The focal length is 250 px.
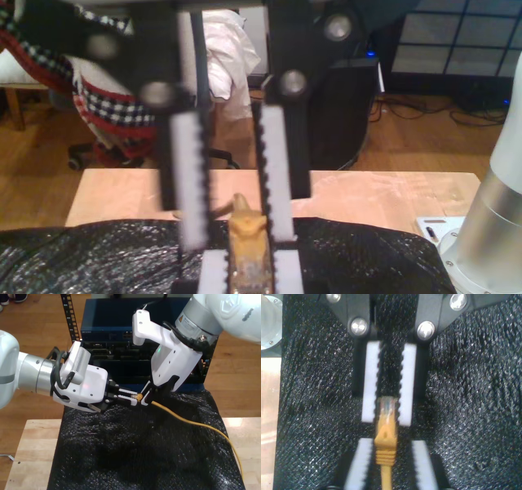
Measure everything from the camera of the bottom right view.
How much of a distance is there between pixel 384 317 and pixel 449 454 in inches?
10.17

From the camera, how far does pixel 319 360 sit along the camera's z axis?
1.467 feet

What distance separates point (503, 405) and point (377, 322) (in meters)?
0.253

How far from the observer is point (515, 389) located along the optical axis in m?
0.406

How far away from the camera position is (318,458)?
431 mm

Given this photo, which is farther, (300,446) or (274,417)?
(274,417)

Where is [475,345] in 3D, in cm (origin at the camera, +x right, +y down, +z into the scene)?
(13.5, -7.7, 41.8)

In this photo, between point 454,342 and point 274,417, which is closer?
point 454,342

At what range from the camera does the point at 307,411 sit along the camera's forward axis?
0.445 m

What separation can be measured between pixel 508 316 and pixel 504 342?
1.77 inches

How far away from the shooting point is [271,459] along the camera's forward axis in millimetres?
472

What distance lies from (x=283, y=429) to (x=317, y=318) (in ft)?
0.682

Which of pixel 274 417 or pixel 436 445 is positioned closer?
pixel 436 445

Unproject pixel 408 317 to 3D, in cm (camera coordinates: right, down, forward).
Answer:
(2.3, -12.8, 43.2)

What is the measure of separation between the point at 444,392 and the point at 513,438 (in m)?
0.131

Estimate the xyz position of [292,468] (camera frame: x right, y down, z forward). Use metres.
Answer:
(-0.176, 0.134, 0.435)

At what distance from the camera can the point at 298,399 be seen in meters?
0.449

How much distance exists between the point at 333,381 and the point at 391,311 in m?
0.160

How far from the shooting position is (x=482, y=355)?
41.6cm

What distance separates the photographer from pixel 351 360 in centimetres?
44.0

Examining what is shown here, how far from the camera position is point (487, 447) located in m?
0.402
